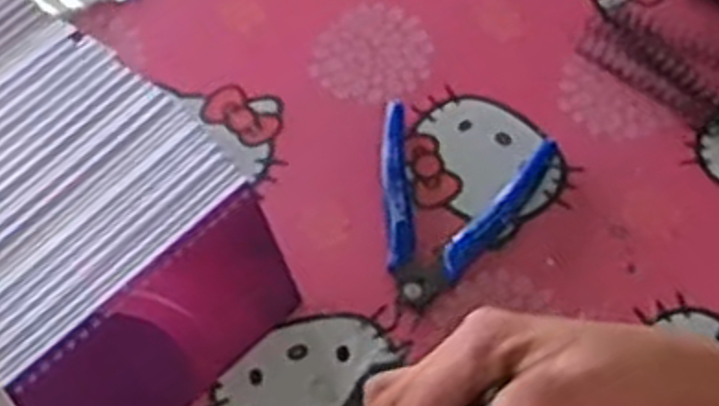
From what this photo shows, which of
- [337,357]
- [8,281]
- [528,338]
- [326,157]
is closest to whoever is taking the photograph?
[528,338]

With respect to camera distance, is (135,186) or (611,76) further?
(611,76)

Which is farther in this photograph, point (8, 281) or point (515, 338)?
point (8, 281)

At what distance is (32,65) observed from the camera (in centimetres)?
54.4

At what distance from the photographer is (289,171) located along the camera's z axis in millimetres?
601

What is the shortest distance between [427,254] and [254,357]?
9.4 centimetres

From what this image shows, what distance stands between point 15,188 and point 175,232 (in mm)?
75

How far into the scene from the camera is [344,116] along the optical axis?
24.25 inches

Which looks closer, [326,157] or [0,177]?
[0,177]

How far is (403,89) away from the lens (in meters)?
0.624

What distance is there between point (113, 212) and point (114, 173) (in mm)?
20

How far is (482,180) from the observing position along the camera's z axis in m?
0.598

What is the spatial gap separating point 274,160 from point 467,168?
0.316 feet

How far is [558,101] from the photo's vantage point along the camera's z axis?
0.621 m

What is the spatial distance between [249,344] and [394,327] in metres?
0.067

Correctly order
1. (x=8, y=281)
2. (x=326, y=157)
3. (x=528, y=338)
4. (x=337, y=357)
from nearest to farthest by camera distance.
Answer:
(x=528, y=338) < (x=8, y=281) < (x=337, y=357) < (x=326, y=157)

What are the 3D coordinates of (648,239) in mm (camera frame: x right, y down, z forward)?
(136, 17, 574)

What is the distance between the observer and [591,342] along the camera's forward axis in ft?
1.357

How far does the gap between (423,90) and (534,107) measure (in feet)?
0.187

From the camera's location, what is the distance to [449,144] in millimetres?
610

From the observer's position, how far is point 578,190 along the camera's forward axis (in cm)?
59.1

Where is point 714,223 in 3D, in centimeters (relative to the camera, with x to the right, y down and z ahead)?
(16.9, 1.0, 58.1)

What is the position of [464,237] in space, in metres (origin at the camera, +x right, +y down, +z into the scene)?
(0.050, 0.017, 0.579)
